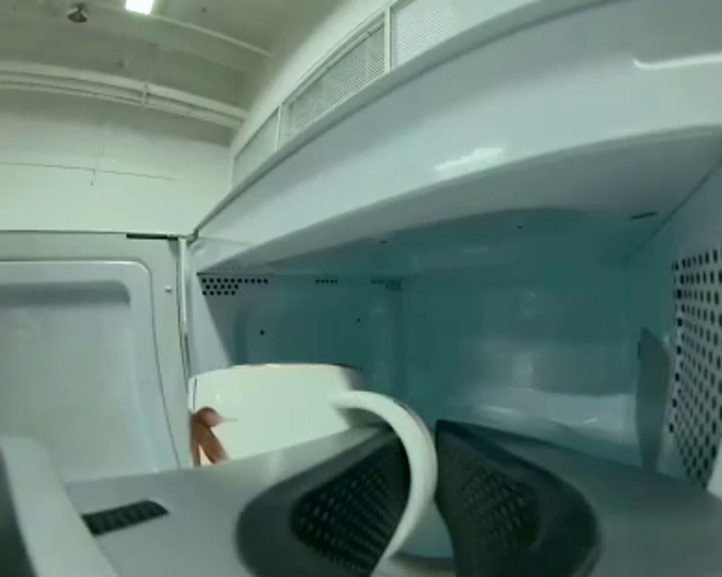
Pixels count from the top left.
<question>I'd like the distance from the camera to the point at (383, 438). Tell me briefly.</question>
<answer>8.9 centimetres.</answer>
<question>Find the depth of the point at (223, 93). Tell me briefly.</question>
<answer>About 248.1 centimetres from the camera.</answer>
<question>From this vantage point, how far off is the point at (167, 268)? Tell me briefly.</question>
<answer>Close to 21.0 centimetres.</answer>
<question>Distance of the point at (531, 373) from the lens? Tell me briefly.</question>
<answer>Roughly 27.2 centimetres from the viewpoint.</answer>
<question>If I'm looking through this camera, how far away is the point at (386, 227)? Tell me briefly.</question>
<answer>Around 9.3 centimetres.</answer>
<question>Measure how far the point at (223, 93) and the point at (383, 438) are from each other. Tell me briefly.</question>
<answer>It's about 344.9 centimetres.</answer>
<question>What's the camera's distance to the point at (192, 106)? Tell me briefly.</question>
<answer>I'd say 221.1 centimetres.</answer>
